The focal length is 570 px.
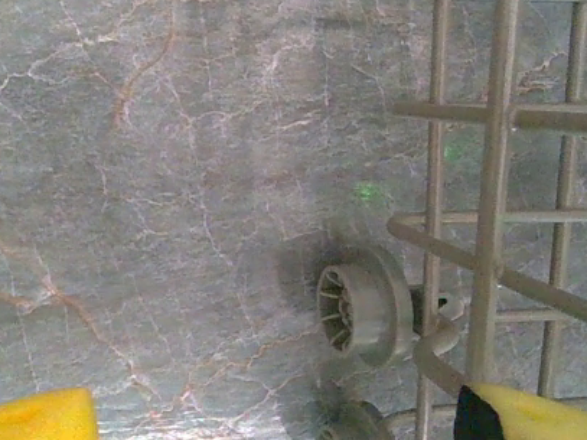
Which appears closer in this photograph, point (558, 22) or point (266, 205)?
point (266, 205)

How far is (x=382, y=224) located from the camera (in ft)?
0.620

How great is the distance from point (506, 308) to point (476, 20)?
0.103 metres

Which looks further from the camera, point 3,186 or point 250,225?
point 250,225

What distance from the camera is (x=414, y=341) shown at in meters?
0.148

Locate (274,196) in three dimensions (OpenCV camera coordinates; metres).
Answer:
(-0.006, -0.007, 0.173)

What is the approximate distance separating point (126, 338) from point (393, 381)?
9.5cm

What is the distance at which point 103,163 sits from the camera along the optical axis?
0.500 feet

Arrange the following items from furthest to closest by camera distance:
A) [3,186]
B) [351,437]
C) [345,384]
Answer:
[345,384] > [351,437] > [3,186]

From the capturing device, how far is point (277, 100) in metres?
0.167

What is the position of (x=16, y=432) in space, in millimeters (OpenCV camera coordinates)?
(-37, 28, 74)

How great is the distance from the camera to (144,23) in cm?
14.9

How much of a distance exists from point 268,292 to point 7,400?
81 mm

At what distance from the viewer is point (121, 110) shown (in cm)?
15.2

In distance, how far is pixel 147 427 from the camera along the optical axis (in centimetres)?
17.3

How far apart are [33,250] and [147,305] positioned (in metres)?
0.035

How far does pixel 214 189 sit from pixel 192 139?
16mm

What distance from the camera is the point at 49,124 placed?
5.73 inches

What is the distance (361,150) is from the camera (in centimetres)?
18.1

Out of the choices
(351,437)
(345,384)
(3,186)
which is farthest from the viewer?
(345,384)

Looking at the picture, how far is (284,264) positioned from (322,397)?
0.050 m

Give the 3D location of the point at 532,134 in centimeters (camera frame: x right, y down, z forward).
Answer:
(8.5, -3.0, 20.5)

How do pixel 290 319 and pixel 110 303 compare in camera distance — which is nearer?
pixel 110 303
